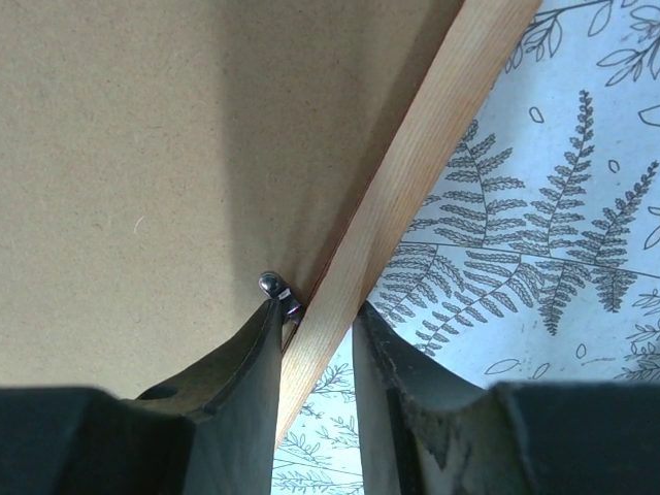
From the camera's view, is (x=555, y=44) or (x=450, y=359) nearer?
(x=555, y=44)

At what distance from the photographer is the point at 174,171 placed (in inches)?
5.13

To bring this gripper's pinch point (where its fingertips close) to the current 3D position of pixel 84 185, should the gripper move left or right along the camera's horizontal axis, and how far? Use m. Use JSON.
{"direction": "left", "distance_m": 0.072}

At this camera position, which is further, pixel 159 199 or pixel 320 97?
pixel 159 199

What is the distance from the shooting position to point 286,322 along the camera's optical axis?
13.7 cm

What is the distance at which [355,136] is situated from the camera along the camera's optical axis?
0.366 ft

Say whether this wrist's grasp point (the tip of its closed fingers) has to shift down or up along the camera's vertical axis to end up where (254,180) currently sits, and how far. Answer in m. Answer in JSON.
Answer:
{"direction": "up", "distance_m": 0.039}

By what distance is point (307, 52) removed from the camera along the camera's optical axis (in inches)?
4.21

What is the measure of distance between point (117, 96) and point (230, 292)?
2.69 inches

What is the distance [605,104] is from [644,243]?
0.044 m

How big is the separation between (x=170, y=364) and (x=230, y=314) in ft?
0.126

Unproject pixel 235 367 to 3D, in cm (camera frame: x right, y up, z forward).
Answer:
(-1.8, -2.3, 8.6)

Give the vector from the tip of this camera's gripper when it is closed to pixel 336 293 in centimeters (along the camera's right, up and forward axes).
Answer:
(0.6, 0.7, -1.8)

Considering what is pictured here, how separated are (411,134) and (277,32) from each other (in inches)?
1.61

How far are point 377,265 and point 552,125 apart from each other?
0.059m

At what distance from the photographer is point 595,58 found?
108 millimetres

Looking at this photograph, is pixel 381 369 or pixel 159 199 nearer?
pixel 381 369

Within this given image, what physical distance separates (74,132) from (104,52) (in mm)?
27

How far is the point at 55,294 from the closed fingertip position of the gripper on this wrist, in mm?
97

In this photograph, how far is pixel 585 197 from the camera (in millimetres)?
125

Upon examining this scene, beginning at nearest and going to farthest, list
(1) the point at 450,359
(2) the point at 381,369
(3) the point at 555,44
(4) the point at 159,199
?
1. (2) the point at 381,369
2. (3) the point at 555,44
3. (4) the point at 159,199
4. (1) the point at 450,359

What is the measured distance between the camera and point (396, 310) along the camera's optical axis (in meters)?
0.154

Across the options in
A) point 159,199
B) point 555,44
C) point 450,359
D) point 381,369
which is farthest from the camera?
point 450,359

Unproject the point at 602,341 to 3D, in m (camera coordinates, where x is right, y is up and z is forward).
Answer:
(0.090, -0.031, 0.149)

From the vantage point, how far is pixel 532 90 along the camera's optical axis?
0.372ft

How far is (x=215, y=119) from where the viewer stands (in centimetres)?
12.1

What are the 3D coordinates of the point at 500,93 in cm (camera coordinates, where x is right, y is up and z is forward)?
(4.3, 3.9, 11.5)
